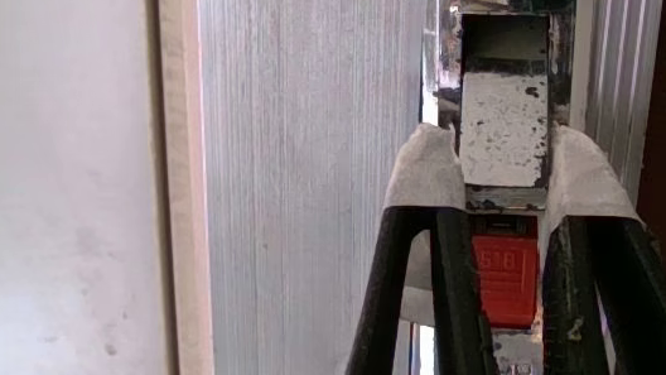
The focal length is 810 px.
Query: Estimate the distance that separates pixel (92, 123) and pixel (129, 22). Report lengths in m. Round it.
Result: roughly 0.05 meters
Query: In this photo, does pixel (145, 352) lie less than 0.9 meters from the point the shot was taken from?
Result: Yes.
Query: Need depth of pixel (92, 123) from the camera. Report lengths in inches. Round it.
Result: I'd estimate 15 inches.
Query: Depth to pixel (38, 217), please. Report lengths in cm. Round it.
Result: 41 centimeters or so.
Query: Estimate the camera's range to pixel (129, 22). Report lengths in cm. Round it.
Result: That's 36 centimeters.
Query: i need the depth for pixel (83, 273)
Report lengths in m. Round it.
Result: It's roughly 0.41 meters from the lens.
